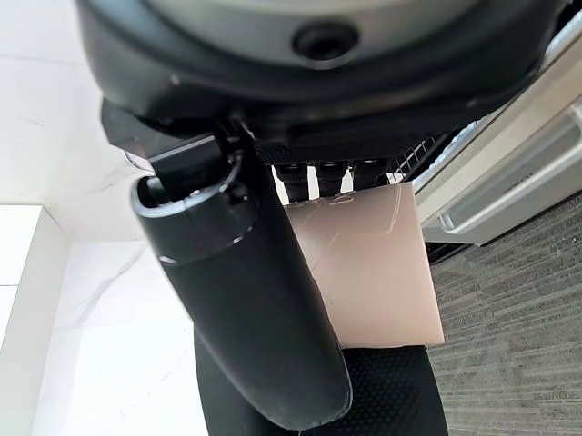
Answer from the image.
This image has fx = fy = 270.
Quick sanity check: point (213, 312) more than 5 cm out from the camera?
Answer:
yes
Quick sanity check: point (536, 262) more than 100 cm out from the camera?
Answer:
no
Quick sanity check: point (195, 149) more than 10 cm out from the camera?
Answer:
no
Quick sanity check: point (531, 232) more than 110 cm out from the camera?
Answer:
no
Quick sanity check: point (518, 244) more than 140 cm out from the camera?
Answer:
no
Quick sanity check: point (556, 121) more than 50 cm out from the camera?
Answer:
no
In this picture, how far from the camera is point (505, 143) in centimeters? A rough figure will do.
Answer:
24 cm
